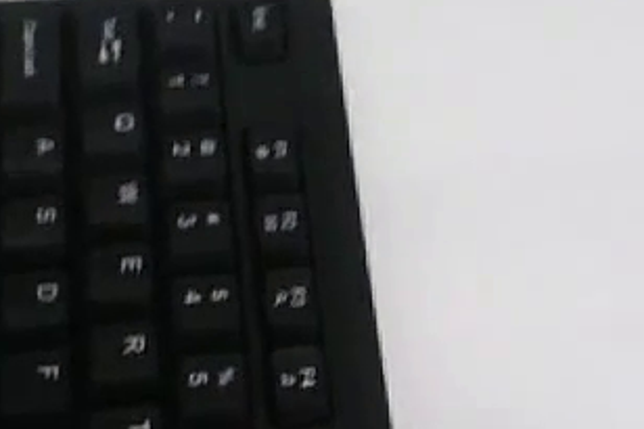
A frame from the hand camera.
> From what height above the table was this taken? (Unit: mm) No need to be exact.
roughly 237 mm
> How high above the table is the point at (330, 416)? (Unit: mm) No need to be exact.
roughly 18 mm
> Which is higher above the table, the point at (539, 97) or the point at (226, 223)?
the point at (226, 223)
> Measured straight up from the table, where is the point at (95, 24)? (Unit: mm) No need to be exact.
roughly 19 mm
